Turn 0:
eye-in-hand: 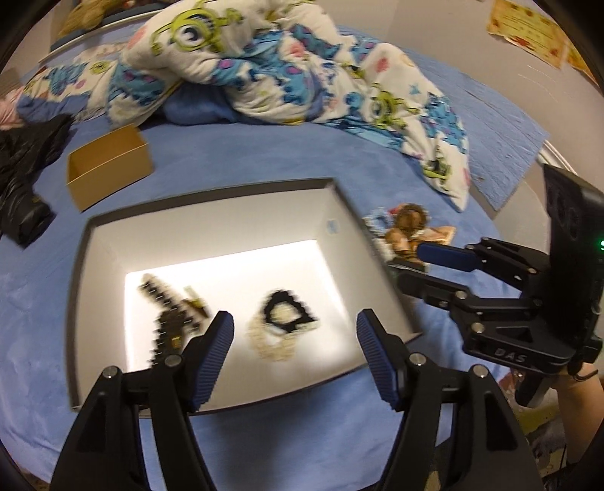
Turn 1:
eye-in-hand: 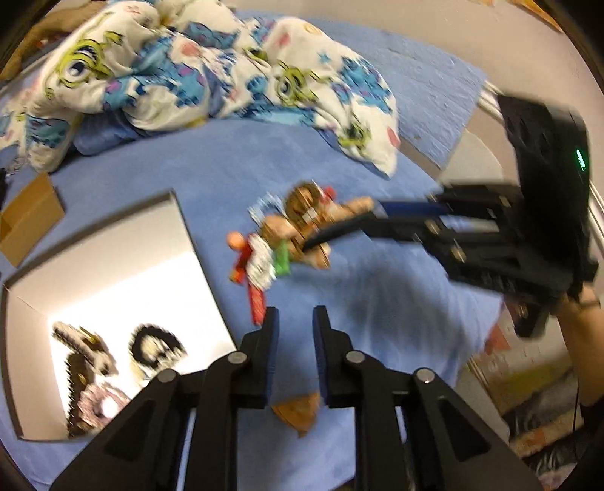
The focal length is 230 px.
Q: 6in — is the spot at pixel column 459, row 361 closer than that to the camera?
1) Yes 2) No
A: 2
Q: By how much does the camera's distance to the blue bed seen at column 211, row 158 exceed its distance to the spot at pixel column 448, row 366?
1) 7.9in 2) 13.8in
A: 1
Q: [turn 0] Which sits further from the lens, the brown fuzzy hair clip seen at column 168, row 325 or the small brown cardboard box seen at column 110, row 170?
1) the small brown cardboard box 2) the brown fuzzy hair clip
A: 1
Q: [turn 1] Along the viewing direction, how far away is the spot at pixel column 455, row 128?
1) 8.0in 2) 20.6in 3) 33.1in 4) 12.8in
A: 2
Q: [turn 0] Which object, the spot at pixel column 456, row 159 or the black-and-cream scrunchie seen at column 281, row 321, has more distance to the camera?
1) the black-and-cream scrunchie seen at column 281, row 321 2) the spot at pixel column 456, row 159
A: 2
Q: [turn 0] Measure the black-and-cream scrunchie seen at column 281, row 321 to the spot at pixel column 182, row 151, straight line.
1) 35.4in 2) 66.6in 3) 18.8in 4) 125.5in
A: 3
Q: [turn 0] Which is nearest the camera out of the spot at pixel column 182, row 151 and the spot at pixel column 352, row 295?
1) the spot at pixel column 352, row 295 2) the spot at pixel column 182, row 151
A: 1
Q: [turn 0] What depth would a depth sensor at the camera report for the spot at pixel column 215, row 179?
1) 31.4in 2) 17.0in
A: 2
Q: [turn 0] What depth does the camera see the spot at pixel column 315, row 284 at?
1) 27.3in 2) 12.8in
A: 2
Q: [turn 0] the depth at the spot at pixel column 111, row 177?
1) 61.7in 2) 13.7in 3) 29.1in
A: 2
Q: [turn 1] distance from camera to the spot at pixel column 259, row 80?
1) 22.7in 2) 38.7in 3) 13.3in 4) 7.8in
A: 1
